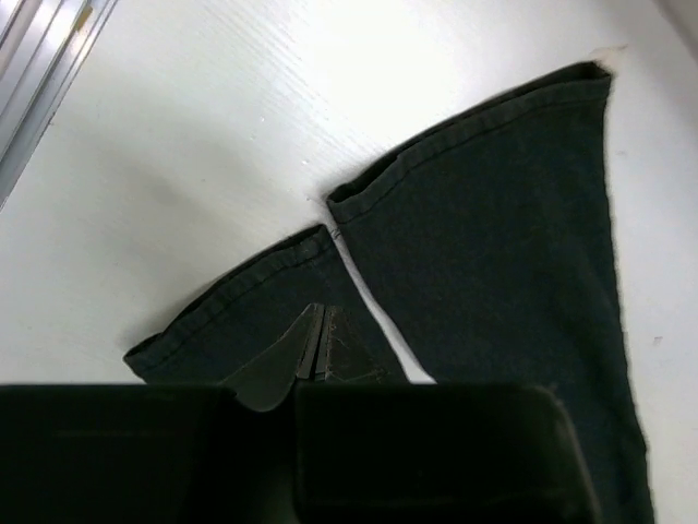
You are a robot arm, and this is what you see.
From where this photo was taken, how far away is the point at (396, 344)?

roughly 343 mm

camera to the point at (218, 19) longer than camera to the point at (555, 168)?

no

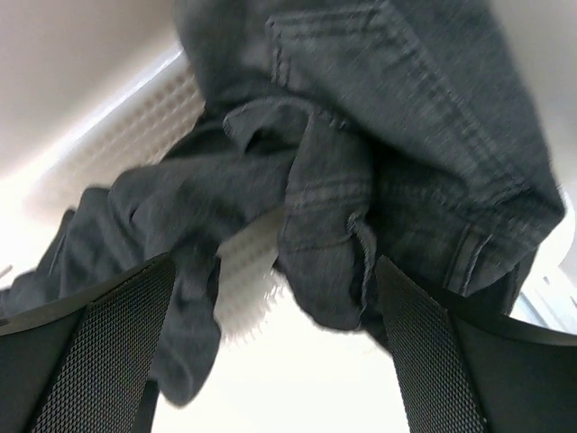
From where this photo was taken, how far away is the point at (130, 366)?

roughly 108 mm

camera to the point at (530, 263) longer than camera to the point at (253, 358)?

no

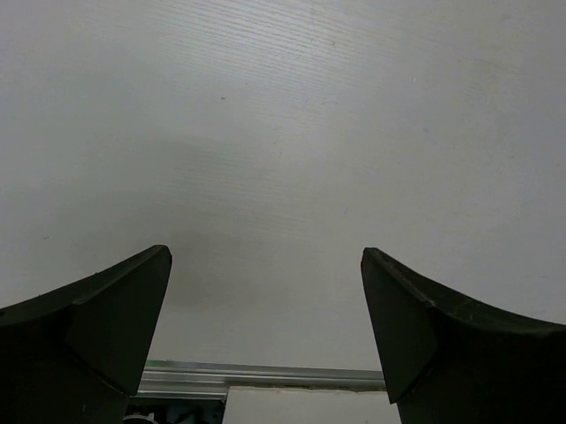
From where this photo was taken, how far away is the point at (45, 123)?

roughly 306 mm

camera to the point at (59, 71) longer than camera to the point at (562, 132)?

no

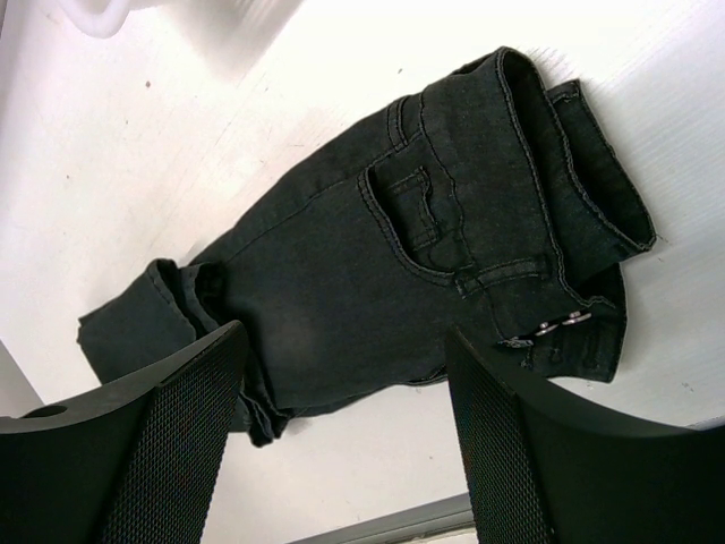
From where this photo was taken, how far away is the point at (649, 203)?

roughly 252 mm

camera to the point at (537, 388) longer than camera to the point at (170, 122)?

no

